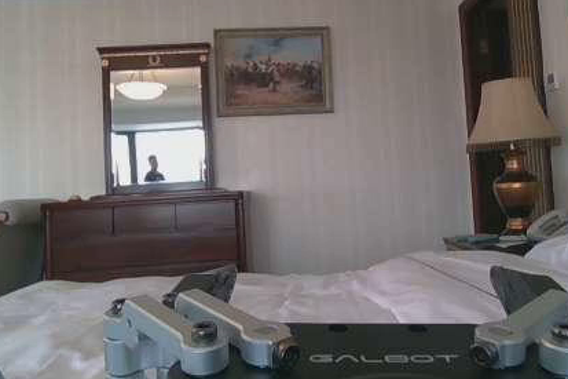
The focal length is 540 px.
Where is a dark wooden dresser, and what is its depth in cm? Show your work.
Location: (107, 237)
Opposite edges: (46, 241), (244, 230)
Size in pixels = sqrt((244 - 46)^2 + (241 - 230)^2) = 198 px
Actual size ≈ 114.0 cm
Depth = focal length * actual size / size in pixels = 540 * 114.0 / 198 = 310.9 cm
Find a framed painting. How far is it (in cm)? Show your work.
Location: (272, 72)
Opposite edges: (217, 73), (331, 69)
Size in pixels = sqrt((331 - 217)^2 + (73 - 69)^2) = 114 px
Actual size ≈ 79.3 cm
Depth = focal length * actual size / size in pixels = 540 * 79.3 / 114 = 375.6 cm
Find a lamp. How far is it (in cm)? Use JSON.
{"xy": [512, 117], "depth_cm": 242.0}
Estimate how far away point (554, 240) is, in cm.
176.5
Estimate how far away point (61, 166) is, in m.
3.596
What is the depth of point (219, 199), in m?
3.211
